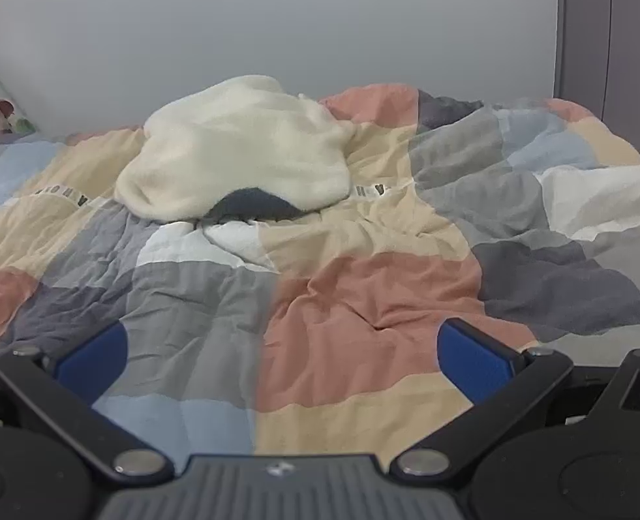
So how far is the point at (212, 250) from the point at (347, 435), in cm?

The estimated distance from the point at (347, 435) to the point at (212, 250) is 27.1 cm.

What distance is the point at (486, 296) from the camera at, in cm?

In this image, the depth of the point at (486, 296) is roughly 46.4 cm.

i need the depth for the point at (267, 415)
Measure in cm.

The depth of the point at (267, 415) is 38.7 cm.

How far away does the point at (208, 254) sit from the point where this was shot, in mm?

The z-distance from the camera to the point at (208, 254) is 537 mm.

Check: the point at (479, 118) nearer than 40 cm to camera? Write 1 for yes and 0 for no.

0

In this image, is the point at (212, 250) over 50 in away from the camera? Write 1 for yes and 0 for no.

0

